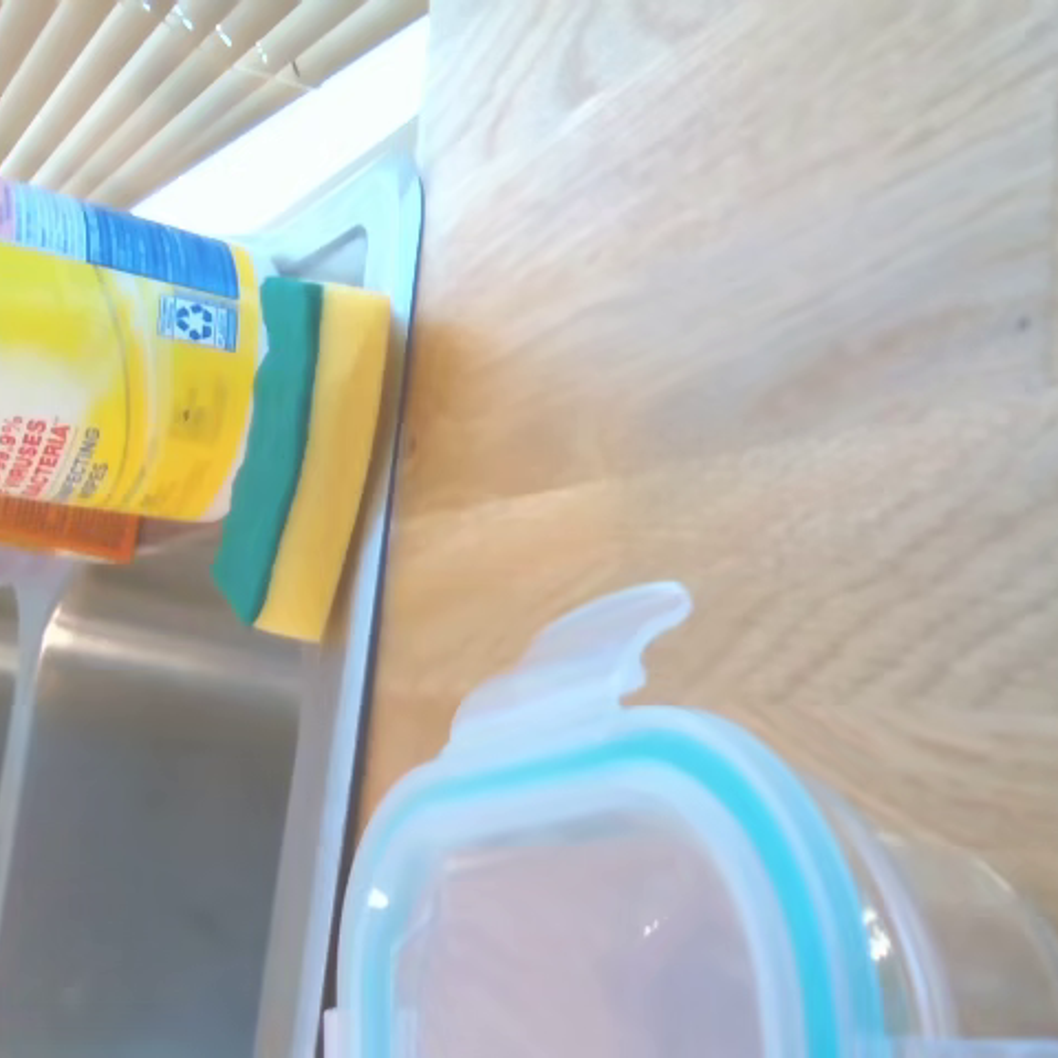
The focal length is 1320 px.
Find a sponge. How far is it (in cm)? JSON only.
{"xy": [296, 497], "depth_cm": 40.3}
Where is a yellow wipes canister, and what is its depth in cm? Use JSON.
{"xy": [80, 342], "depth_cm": 45.3}
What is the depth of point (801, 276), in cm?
27.8
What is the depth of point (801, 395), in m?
0.27
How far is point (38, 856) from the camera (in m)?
0.72
